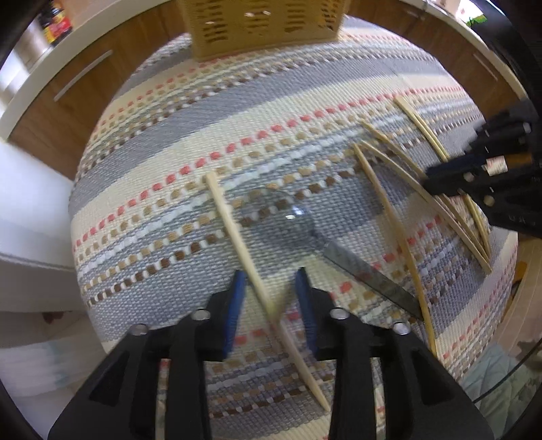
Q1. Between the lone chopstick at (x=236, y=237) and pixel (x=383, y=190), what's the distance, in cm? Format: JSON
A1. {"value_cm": 11.1}

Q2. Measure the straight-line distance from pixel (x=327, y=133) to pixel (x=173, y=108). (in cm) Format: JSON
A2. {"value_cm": 14.1}

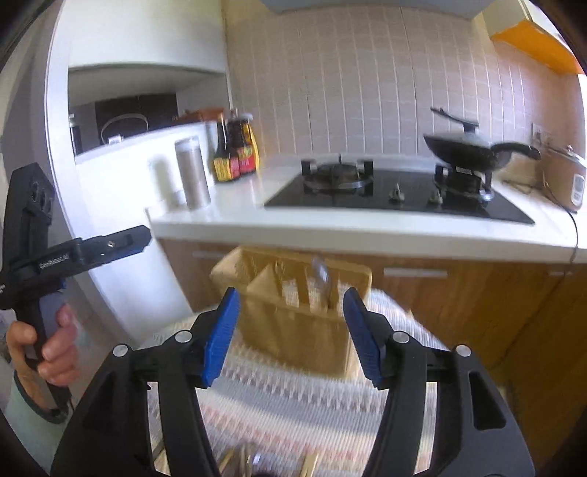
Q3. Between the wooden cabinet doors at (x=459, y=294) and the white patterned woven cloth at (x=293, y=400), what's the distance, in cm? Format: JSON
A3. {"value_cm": 42.6}

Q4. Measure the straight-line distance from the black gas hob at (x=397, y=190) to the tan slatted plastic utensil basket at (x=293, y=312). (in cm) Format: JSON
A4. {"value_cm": 40.4}

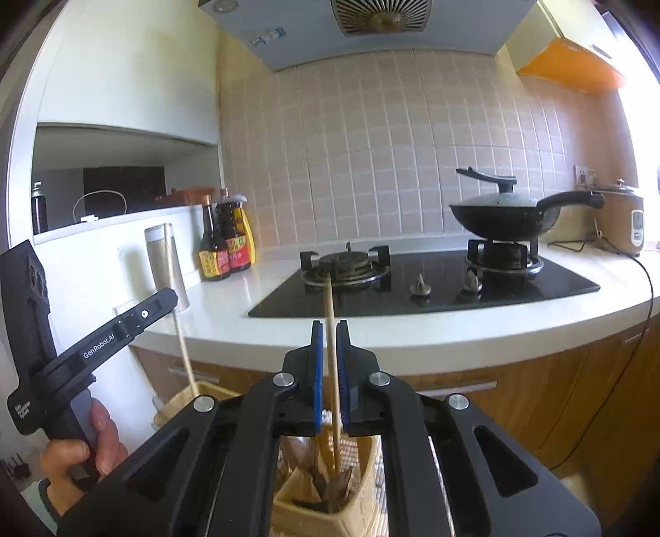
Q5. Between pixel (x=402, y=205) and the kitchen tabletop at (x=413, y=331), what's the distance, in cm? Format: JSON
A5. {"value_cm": 59.4}

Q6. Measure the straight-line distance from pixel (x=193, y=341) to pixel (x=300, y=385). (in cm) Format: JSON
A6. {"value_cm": 39.1}

